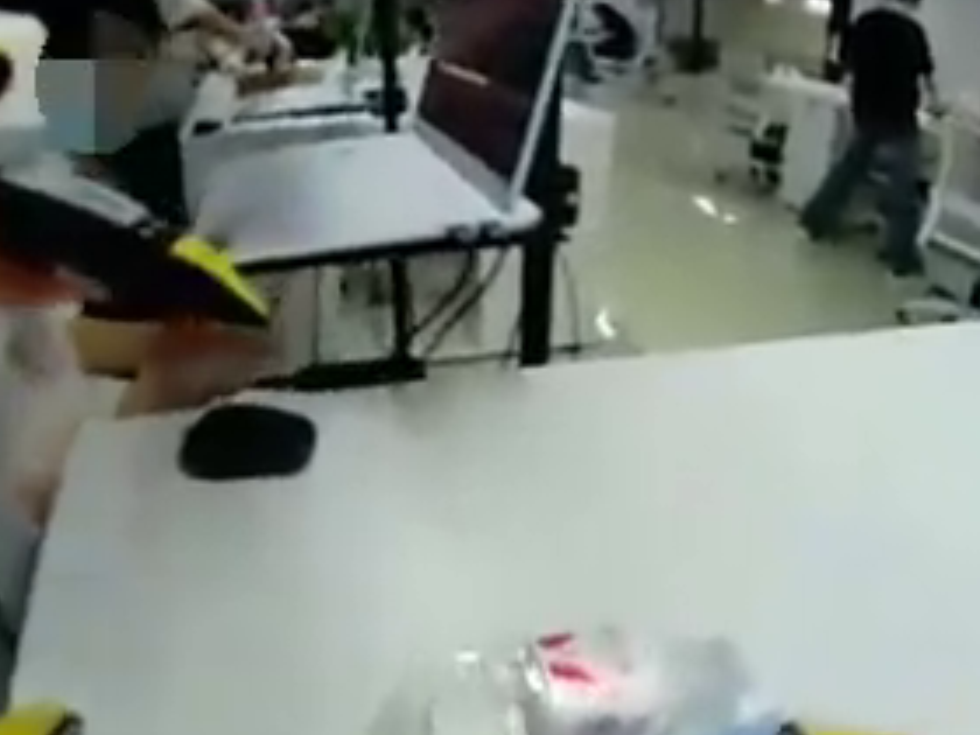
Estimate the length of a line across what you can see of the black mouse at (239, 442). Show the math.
Physical size ≈ 9.7 cm
Edges: (183, 442), (313, 442)
Apparent size = 313 - 183 = 130 px
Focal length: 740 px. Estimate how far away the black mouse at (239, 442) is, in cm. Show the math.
Distance = focal length · physical size / apparent size = 740 · 9.7 / 130 = 55.2 cm
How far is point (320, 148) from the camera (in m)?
0.768
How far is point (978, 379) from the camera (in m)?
0.629
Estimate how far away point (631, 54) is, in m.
5.117
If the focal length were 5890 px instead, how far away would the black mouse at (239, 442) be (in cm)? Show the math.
Distance = focal length · physical size / apparent size = 5890 · 9.7 / 130 = 439.5 cm
